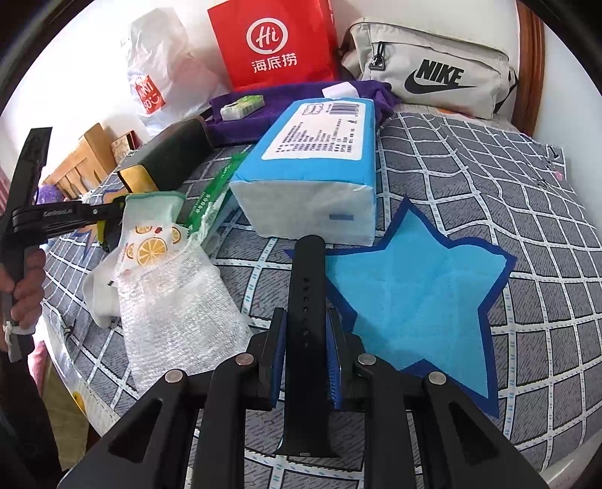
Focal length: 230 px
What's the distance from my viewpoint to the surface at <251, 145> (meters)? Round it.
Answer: 0.29 m
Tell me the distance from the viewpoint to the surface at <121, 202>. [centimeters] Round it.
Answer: 21 cm
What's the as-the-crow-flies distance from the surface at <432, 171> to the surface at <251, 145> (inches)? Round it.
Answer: 9 in
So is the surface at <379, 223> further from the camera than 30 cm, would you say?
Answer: no
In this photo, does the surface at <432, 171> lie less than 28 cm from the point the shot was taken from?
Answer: yes
